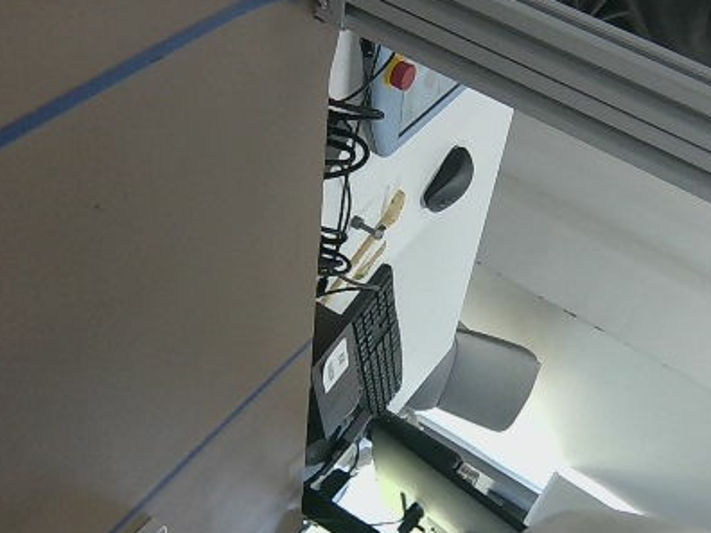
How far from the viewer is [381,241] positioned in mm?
1144

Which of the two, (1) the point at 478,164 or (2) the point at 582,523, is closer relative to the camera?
(2) the point at 582,523

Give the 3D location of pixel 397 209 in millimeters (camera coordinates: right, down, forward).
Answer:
(57, -76, 1112)

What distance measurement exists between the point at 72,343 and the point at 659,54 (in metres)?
0.376

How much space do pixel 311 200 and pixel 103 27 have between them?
0.289 metres

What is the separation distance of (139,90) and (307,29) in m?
0.145

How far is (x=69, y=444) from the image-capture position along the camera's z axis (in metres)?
0.566

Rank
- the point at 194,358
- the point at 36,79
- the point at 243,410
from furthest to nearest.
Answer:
the point at 243,410
the point at 194,358
the point at 36,79

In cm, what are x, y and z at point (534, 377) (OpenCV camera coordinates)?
(51.0, 31.9, 234.7)

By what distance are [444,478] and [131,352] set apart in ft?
1.847

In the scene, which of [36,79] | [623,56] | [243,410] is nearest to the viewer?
[36,79]

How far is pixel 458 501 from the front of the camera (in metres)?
1.053

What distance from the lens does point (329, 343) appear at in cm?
100.0

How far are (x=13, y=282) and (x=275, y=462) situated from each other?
20.72 inches

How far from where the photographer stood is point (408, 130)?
0.971 m

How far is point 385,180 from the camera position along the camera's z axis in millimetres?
1067

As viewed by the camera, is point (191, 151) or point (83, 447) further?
point (83, 447)

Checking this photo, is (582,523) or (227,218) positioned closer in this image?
(582,523)

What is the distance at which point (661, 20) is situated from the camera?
1517mm

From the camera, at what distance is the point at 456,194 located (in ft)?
4.104

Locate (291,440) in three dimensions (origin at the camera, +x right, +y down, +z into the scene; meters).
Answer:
(-0.070, 0.194, 0.933)

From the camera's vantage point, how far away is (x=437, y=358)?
177.1 cm

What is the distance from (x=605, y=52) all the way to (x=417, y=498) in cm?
85.4
